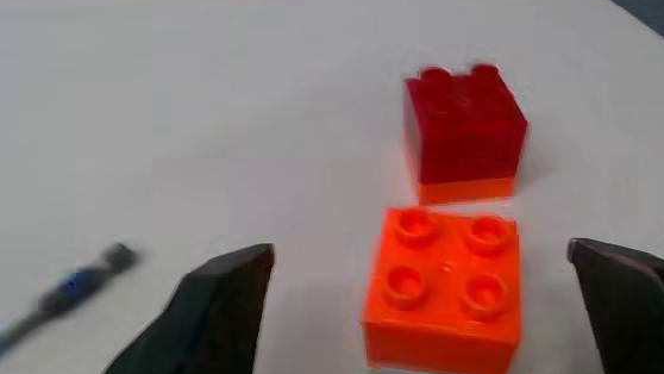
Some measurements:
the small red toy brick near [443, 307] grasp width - 0.032 meters
